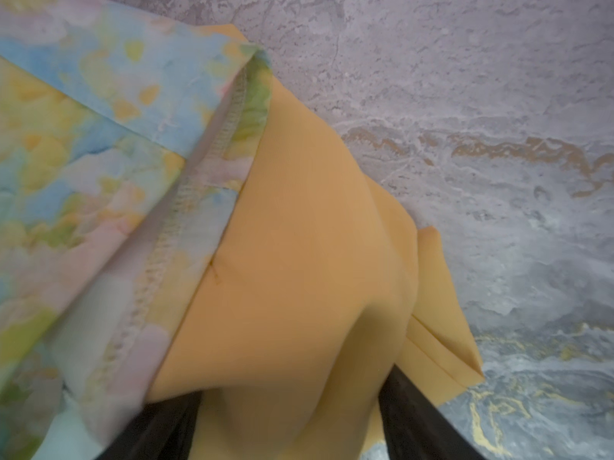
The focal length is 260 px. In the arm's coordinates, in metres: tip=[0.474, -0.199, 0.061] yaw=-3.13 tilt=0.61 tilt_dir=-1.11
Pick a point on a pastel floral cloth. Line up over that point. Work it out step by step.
Pastel floral cloth: pixel (75, 93)
Spot straight below the gripper: (311, 333)
Offset right in the picture ≈ -0.059 m
Offset up in the picture ≈ 0.089 m
Picture right, in the arm's axes = (cos(yaw), sin(yaw)) = (cos(-3.13), sin(-3.13)) = (-1.000, -0.012)
Picture up, in the arm's axes = (-sin(yaw), cos(yaw)) = (0.012, -1.000)
Move = offset right × picture right + offset up × picture up = -0.059 × (-1.000, -0.012) + 0.089 × (0.012, -1.000) = (0.060, -0.088) m
New position = tip + move = (0.474, -0.199) + (0.060, -0.088) = (0.534, -0.287) m
Length of the move = √(0.060² + (-0.088)²) = 0.107 m
Lined up to begin with (within 0.02 m)? 0.107 ≥ 0.02, so no
